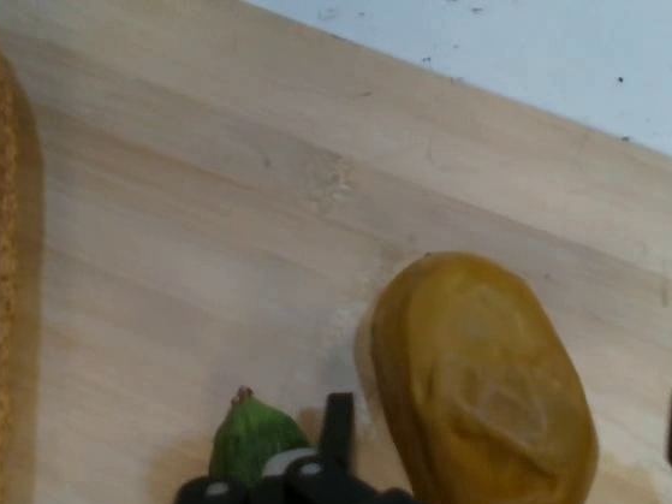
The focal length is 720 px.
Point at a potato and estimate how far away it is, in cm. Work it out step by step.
Pixel: (489, 421)
Opposite edges: (390, 427), (572, 366)
Size in the image = √((572 - 390)² + (427 - 366)²) = 192 px
Real size ≈ 5.4 cm
Depth = focal length × real size / size in the image = 720 × 5.4 / 192 = 20.3 cm
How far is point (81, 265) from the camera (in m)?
0.259
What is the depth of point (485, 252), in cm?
26.2
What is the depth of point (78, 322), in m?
0.253
